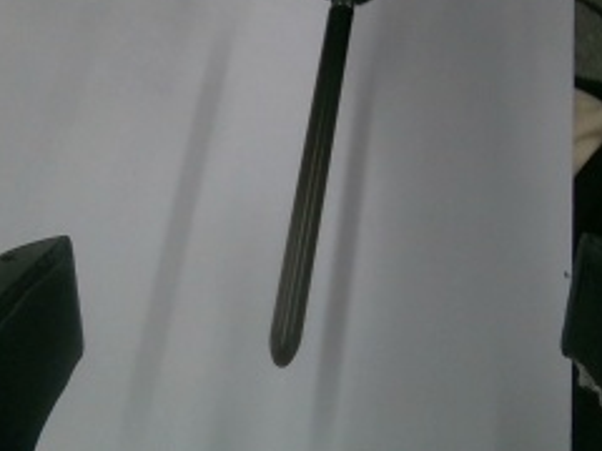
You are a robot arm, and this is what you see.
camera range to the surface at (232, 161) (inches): 8.6
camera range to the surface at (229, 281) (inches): 7.9
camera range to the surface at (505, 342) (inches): 8.0
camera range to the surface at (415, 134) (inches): 9.2
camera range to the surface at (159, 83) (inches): 9.0
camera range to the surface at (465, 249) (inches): 8.5
